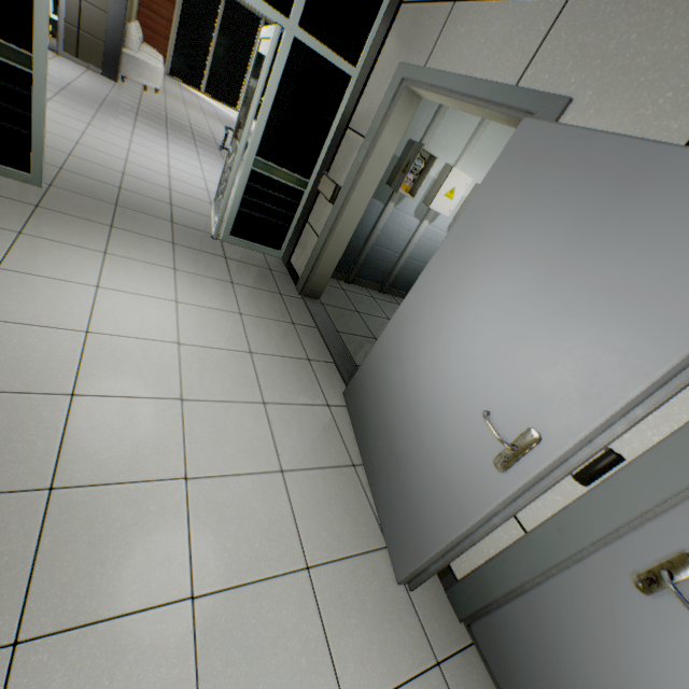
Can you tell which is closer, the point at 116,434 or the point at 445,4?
the point at 116,434

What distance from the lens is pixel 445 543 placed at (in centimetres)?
151

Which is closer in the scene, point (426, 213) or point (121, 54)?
point (426, 213)

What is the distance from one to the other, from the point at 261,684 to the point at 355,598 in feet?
1.67

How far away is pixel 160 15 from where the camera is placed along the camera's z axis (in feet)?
37.6

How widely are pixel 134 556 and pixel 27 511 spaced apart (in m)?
0.42

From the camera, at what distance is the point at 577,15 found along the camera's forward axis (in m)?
1.68

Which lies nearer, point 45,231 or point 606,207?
point 606,207

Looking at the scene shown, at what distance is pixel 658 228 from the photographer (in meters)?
1.10

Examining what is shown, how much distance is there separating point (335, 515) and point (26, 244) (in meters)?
2.73

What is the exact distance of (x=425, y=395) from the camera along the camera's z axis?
73.0 inches

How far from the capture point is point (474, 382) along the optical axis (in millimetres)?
1590

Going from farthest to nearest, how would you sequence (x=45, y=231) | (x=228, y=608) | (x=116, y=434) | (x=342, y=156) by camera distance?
(x=342, y=156) → (x=45, y=231) → (x=116, y=434) → (x=228, y=608)

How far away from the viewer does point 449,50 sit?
93.4 inches

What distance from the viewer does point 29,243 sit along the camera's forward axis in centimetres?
240

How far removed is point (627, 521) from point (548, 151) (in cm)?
154

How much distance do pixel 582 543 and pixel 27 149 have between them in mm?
4524

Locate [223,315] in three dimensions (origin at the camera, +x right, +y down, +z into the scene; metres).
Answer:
(-0.98, -0.23, 2.80)

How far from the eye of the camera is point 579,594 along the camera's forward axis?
1.35 meters

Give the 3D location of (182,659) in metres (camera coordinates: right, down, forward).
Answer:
(-0.55, 1.07, 1.17)

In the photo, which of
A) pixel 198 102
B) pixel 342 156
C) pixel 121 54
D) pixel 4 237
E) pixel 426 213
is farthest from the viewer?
pixel 198 102

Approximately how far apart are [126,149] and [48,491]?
5.03 m

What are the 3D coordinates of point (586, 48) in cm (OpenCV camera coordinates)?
(114, -139, 162)
